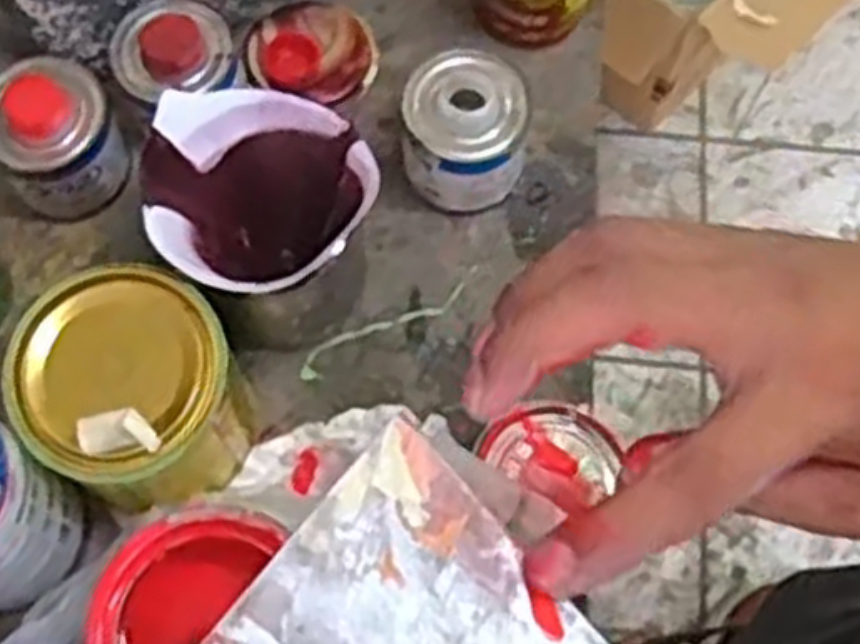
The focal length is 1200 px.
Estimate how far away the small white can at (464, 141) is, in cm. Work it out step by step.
Edge pixels: (464, 48), (464, 215)
True span ≈ 9.8 cm
Apparent span = 215 - 48 = 167 px
Distance from the camera = focal length * true span / apparent span = 1200 * 9.8 / 167 = 70.4 cm
